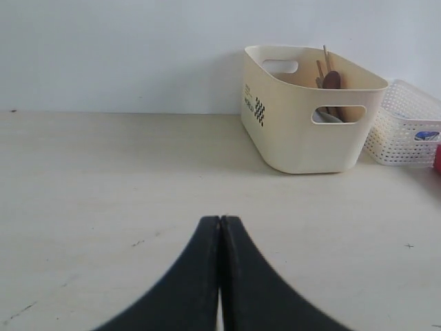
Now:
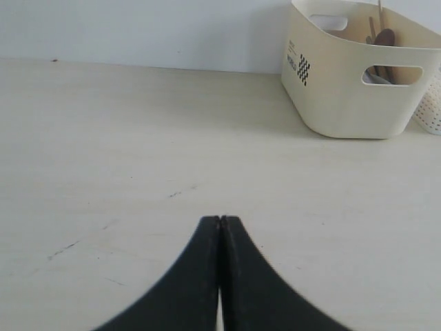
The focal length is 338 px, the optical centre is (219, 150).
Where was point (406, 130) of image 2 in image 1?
[359, 163]
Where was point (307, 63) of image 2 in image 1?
[262, 105]
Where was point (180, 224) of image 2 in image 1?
[144, 274]
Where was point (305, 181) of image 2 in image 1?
[267, 219]
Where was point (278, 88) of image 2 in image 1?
[239, 128]
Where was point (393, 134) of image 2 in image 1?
[347, 168]
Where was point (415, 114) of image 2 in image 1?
[366, 146]
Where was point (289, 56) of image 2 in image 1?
[246, 98]
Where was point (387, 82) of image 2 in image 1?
[337, 119]
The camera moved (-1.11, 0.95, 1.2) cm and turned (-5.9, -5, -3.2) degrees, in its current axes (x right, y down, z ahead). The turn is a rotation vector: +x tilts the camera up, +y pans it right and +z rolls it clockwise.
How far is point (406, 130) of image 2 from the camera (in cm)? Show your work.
Same point in image 1: (359, 163)
Lens distortion: small
With the camera's turn undone = (359, 163) rotated by (5.9, 5, 3.2) degrees = (395, 137)
Parallax in x = 395 - 406 = -11 px
Pixels from centre = 395 - 219 = 176 px
Depth = (focal length * move right - pixels from centre * move ahead) / parallax = (338 * (-1.11) - 176 * 1.2) / (-11) = (-375.18 - 211.2) / (-11) = -586.38 / (-11) = 53.3 cm
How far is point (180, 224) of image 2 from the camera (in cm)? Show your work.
Same point in image 1: (144, 274)
Lens distortion: small
With the camera's turn undone = (144, 274) rotated by (5.9, 5, 3.2) degrees = (171, 231)
Parallax in x = 171 - 180 = -9 px, too small to triangulate
Estimated depth: about 34.3 cm
